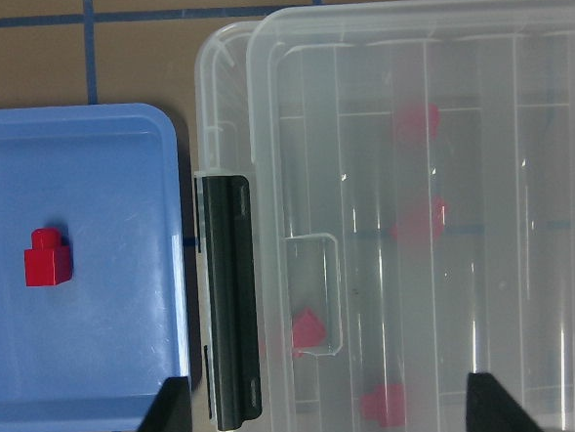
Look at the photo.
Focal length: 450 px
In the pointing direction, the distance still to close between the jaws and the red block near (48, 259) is 29.1 centimetres.
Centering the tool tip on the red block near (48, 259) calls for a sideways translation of 25.5 centimetres to the left.
